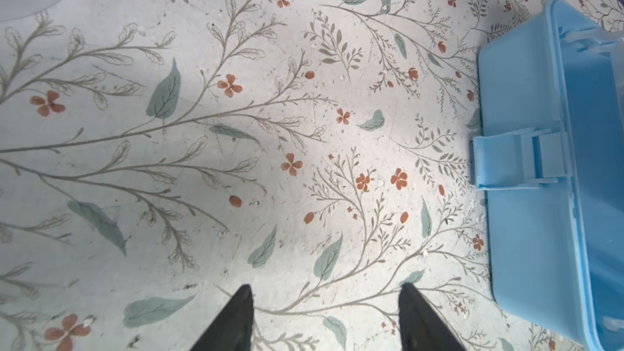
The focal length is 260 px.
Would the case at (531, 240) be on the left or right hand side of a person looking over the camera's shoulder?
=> Right
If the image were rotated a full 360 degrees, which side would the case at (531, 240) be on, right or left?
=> Right
